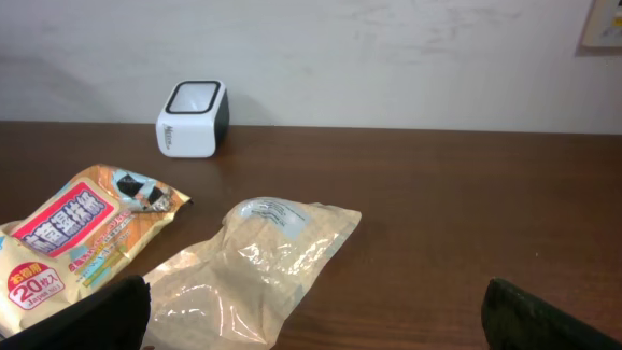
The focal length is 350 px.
Which one is farther, camera-wise: the point at <259, 115> or the point at <492, 181>? Return JSON.
=> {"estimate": "point at <259, 115>"}
From the camera, how far is the point at <128, 103> in cm? Return JSON.
=> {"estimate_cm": 65.7}
Which has more distance from the camera: the point at <611, 113> or the point at <329, 269>? Return JSON.
=> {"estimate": "point at <611, 113>"}
Depth of the point at <203, 30> from the viewer in cm? Return JSON.
=> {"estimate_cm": 56.7}
Depth estimate for the point at <326, 41>, please. (Unit: cm) Return JSON.
=> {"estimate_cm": 55.1}
How long would a straight line from the point at <203, 30> to the point at <611, 113> be in cm? Return JSON.
=> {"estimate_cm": 67.7}
Say how far the point at <326, 41> is from the point at <492, 181>. (Unit: cm) Return JSON.
=> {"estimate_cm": 32.2}
